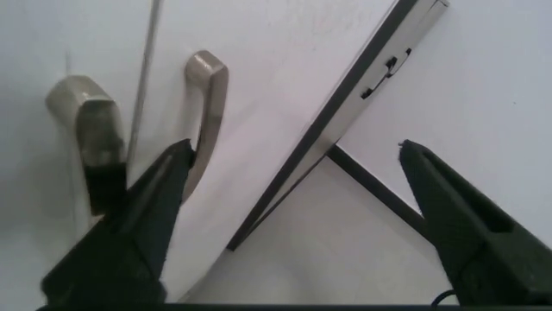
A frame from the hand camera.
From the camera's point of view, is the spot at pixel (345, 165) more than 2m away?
no
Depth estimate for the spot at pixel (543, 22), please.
Roughly 0.720m.
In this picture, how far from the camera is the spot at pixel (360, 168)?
The camera is 1.214m from the spot at pixel (360, 168).
